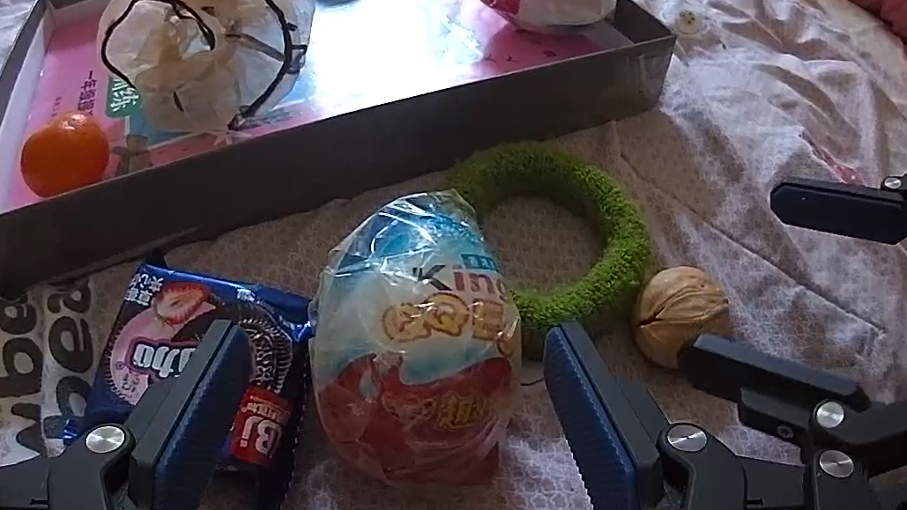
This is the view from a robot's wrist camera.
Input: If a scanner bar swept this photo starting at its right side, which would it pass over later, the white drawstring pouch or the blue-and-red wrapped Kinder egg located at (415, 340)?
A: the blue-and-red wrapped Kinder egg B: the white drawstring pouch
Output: B
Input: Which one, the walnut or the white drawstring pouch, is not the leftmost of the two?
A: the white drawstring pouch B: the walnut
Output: B
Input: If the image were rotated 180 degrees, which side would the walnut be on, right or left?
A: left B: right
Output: A
